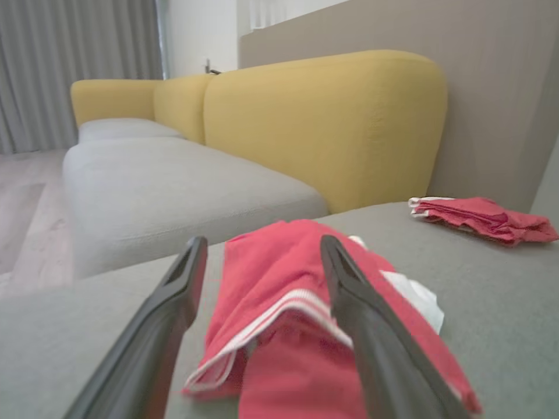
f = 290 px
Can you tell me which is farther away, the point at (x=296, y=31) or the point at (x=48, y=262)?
The point at (x=296, y=31) is further away.
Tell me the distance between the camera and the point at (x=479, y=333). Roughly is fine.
241 millimetres from the camera.
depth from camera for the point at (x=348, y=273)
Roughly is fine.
Looks like 91 millimetres.
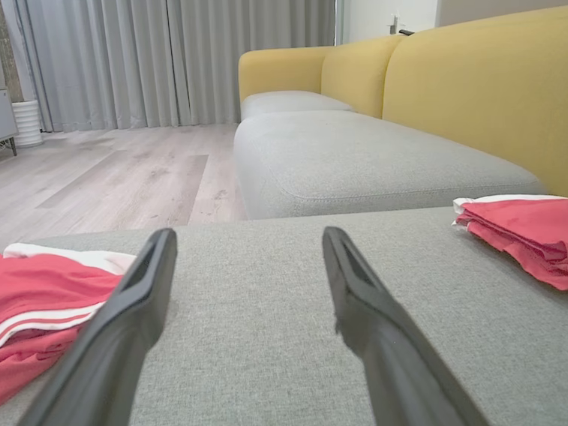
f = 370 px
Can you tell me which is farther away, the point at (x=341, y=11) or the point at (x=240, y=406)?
The point at (x=341, y=11) is further away.
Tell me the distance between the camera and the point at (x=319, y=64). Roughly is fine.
2770 millimetres from the camera.
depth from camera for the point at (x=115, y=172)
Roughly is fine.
Looks like 2036 millimetres.
